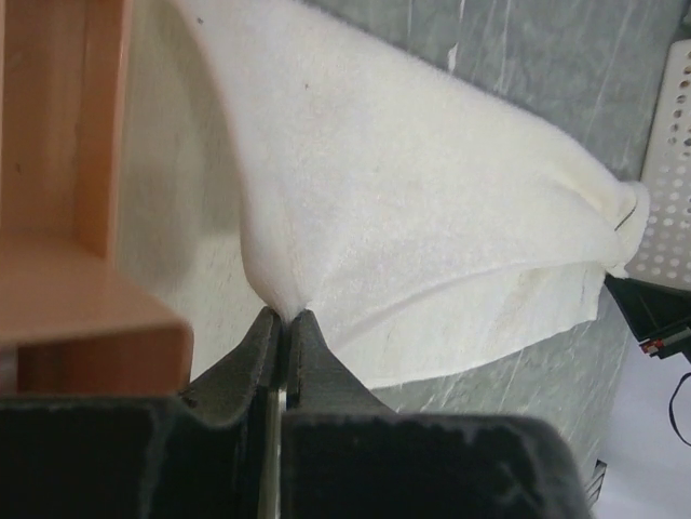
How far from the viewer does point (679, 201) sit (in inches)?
21.65

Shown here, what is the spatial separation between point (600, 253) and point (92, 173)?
0.499 m

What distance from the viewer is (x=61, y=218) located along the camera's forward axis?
13.4cm

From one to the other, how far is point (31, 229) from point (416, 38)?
203mm

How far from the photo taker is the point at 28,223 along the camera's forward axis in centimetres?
12.9

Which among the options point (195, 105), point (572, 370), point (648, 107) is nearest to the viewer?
point (195, 105)

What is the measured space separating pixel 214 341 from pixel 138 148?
8.7 centimetres

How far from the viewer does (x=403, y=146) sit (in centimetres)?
25.4

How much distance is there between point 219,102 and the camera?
176mm

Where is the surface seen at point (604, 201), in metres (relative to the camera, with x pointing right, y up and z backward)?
(0.250, 0.056, -0.470)

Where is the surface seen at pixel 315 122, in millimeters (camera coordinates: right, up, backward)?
(-14, 61, -207)

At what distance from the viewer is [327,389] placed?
0.083m

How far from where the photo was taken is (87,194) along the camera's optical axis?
0.127 metres

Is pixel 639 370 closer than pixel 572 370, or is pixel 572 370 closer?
pixel 572 370

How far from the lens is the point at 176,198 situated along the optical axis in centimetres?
17.3

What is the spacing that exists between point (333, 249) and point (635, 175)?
0.486m

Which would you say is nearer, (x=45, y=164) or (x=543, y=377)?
(x=45, y=164)

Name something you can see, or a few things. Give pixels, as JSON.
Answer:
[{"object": "pinched cloth", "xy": [287, 305]}]
